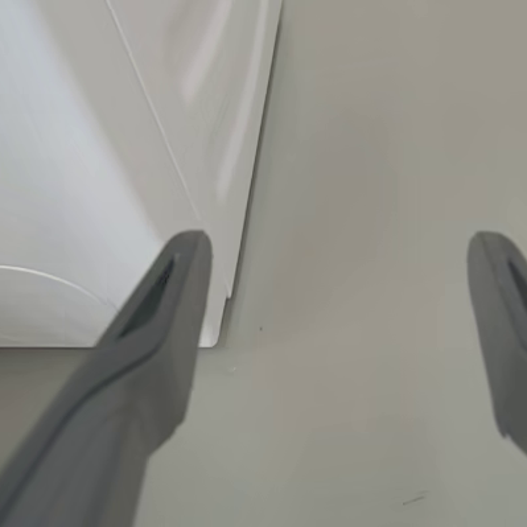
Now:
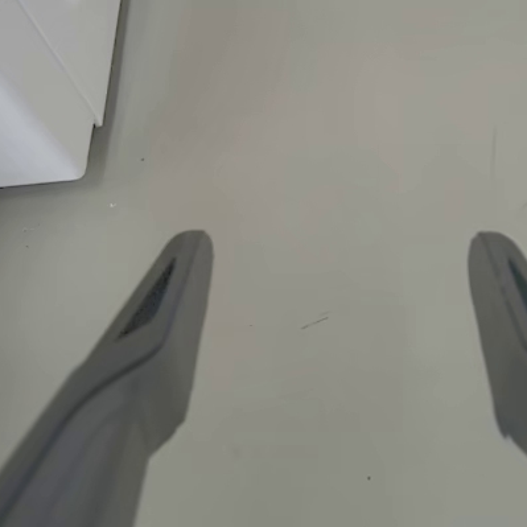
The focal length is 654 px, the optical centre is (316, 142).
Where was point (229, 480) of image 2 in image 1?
out of view
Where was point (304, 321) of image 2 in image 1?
[403, 505]
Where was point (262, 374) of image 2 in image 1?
out of view
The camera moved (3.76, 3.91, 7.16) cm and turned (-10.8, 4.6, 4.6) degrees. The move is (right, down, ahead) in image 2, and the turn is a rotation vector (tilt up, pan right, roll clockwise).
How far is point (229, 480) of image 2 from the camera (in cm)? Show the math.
In image 1: out of view, so can't triangulate
Depth: about 29.7 cm
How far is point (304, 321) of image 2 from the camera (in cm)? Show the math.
In image 1: (403, 505)
Lens distortion: small
Without the rotation = (403, 505) rotated by (10.8, -4.6, -4.6) degrees = (367, 350)
Disparity in x = 367 - 304 = 63 px
Pixels from centre = 367 - 316 = 51 px
Depth = (focal length * move right - pixels from centre * move ahead) / disparity = (654 * 3.76 - 51 * 7.16) / 63 = (2459.04 - 365.16) / 63 = 2093.88 / 63 = 33.2 cm
